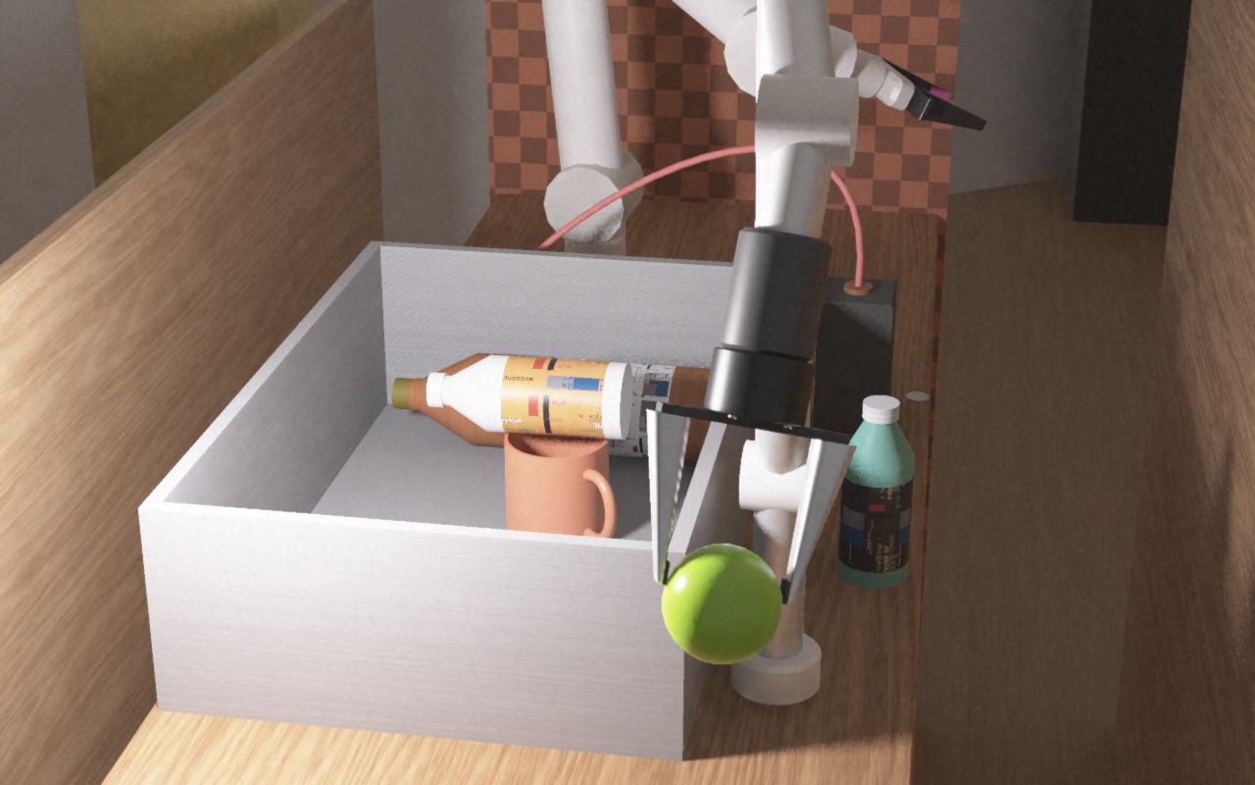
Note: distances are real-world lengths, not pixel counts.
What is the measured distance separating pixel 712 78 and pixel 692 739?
50.52 inches

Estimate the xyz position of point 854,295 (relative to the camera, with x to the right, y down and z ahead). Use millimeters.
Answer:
(218, -93, 2036)

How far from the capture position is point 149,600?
5.130 ft

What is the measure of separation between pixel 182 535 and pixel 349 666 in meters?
0.155

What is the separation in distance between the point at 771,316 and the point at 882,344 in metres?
0.797

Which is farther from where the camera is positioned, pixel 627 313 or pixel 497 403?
pixel 627 313

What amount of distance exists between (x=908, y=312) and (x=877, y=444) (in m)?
0.659

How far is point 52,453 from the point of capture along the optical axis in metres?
1.793

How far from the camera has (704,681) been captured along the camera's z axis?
5.385 ft

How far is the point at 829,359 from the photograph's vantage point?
6.704 ft

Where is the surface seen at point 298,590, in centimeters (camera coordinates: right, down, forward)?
(-23.9, 14.3, 153.8)

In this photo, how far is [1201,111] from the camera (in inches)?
94.84

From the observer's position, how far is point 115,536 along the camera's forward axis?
1.946 meters

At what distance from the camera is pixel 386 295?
208.4 cm

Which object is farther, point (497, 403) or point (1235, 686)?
point (1235, 686)

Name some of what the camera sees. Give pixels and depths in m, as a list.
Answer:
- bottle [540,395]: 1.780 m

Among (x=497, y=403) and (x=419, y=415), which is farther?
(x=419, y=415)

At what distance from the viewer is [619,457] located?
6.601ft
